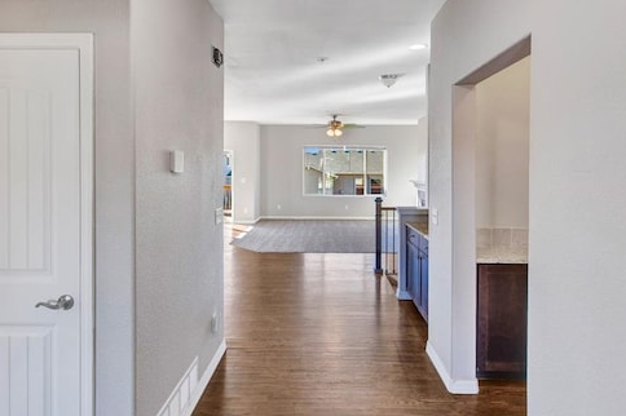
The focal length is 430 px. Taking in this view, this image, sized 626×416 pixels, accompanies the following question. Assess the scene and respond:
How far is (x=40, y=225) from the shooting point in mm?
1735

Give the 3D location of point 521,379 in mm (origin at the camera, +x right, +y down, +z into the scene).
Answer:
(1425, 1177, 3039)

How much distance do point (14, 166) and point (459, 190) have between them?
2475mm

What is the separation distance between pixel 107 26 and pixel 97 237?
88 centimetres

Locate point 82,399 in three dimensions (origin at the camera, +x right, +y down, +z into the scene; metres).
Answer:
(-0.99, 0.82, 1.76)

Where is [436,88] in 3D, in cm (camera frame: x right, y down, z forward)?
(91, -89, 325)

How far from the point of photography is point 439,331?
3235 mm

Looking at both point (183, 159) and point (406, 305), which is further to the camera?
point (406, 305)

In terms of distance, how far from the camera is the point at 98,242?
1744 millimetres

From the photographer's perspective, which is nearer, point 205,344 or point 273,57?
point 205,344

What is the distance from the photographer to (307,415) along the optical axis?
2.55 metres

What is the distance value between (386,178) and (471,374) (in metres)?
10.4

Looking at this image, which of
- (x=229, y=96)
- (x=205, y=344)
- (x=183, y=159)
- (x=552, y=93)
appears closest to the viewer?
(x=552, y=93)

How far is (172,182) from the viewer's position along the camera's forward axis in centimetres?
225

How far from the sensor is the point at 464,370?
2895mm

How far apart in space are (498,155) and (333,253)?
192 inches

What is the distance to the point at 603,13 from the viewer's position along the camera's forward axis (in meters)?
1.32

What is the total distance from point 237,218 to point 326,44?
27.8 ft

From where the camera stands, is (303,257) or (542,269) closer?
(542,269)

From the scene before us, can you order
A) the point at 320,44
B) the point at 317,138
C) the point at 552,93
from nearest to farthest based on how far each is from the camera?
the point at 552,93
the point at 320,44
the point at 317,138

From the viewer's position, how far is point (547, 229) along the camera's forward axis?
1.65m

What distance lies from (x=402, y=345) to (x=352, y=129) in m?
9.68

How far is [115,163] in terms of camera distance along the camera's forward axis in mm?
1736
